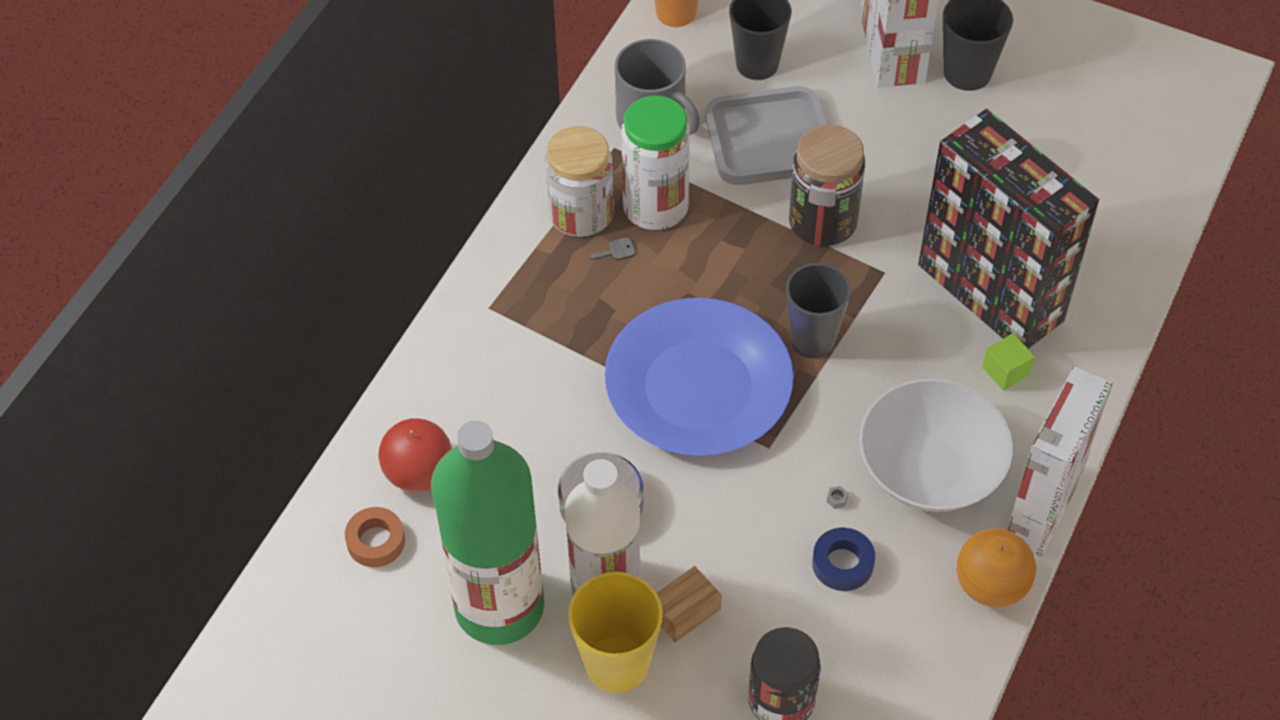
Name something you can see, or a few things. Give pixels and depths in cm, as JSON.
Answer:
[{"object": "cup", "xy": [973, 41], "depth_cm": 225.4}]

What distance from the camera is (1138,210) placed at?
223.8cm

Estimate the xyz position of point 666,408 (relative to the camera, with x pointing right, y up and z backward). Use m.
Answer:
(0.027, -0.050, -2.094)

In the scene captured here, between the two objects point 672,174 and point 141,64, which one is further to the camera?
point 141,64

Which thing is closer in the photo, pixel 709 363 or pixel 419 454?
pixel 419 454

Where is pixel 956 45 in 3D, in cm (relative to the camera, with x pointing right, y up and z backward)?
(35.3, 35.0, -227.1)

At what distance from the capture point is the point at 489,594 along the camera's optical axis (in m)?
1.864

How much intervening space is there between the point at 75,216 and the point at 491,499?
6.203ft

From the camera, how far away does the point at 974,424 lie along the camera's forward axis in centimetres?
206.0

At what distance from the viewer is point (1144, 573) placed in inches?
119.08

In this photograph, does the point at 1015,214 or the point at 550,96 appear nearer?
the point at 1015,214

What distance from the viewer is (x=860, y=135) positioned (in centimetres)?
230.0

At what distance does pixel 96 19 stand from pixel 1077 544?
1955mm

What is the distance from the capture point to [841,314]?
2069mm

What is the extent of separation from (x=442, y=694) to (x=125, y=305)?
541 millimetres

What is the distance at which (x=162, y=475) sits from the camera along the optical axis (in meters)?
2.332

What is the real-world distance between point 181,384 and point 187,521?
0.223 m

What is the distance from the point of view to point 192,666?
194.1cm
